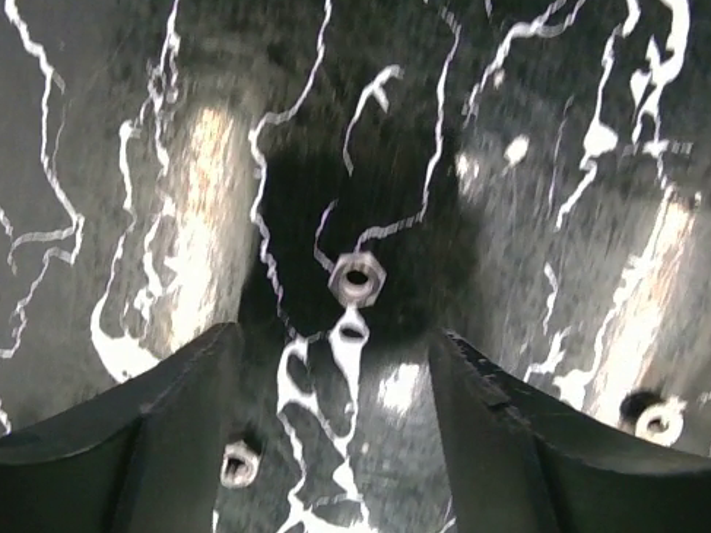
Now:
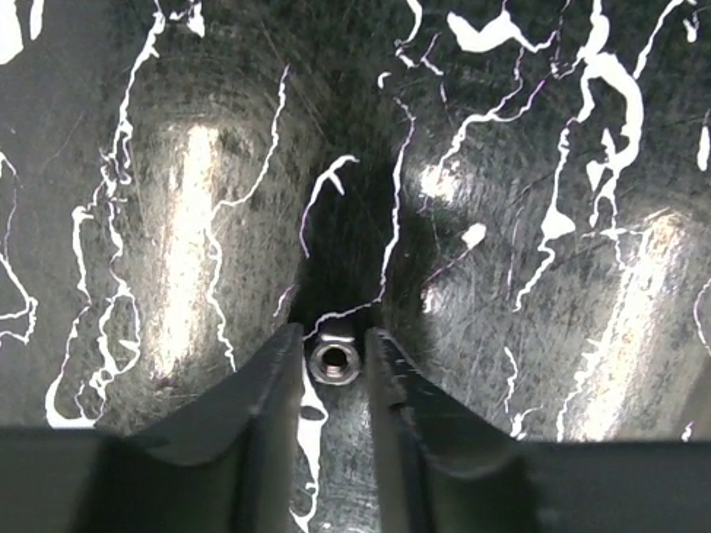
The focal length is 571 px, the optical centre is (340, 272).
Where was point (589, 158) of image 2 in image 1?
[633, 71]
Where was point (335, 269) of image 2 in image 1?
[377, 185]
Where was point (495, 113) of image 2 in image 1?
[540, 26]
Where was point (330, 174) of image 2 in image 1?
[375, 88]
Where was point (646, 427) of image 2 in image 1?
[684, 348]
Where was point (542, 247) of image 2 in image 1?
[583, 164]
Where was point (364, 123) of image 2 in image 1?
[409, 36]
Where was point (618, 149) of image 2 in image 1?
[662, 61]
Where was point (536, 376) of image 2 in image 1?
[575, 295]
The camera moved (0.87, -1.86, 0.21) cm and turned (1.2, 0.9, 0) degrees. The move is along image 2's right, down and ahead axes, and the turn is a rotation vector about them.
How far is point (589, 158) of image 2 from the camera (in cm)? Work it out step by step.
Match in image 1: (633, 71)
Lens distortion: small
With the camera's turn undone = (633, 71) rotated by (-1.2, -0.9, 0) degrees = (620, 86)
Shift in y = 86 − 158 = -72 px
Pixels from centre = 86 − 272 = -186 px
Depth = (focal length × move down − pixels from centre × move ahead) ÷ shift = (571 × (-1.86) − (-186) × 0.21) ÷ (-72) = (-1062.06 − (-39.06)) ÷ (-72) = -1023 ÷ (-72) = 14.2 cm
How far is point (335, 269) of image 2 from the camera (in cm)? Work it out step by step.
Match in image 1: (377, 185)
Lens distortion: small
With the camera's turn undone = (377, 185) rotated by (-1.2, -0.9, 0) degrees = (368, 197)
Shift in y = 197 − 269 = -72 px
Pixels from centre = 197 − 272 = -75 px
Depth = (focal length × move down − pixels from centre × move ahead) ÷ shift = (571 × (-1.86) − (-75) × 0.21) ÷ (-72) = (-1062.06 − (-15.75)) ÷ (-72) = -1046.31 ÷ (-72) = 14.5 cm
